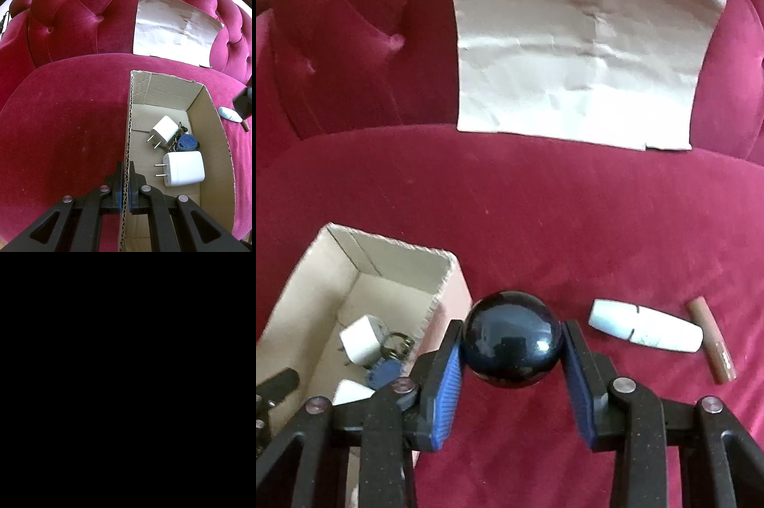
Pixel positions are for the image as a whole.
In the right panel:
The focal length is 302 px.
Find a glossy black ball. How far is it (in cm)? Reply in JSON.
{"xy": [512, 344], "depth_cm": 9.8}
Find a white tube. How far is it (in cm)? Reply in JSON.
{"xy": [644, 326], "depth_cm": 19.3}
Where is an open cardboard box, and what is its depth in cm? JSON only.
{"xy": [299, 302], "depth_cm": 18.4}
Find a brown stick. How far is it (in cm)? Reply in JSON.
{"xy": [711, 341], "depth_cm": 18.8}
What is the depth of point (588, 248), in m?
0.258
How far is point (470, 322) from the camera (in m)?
0.106
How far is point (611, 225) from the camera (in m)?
0.271
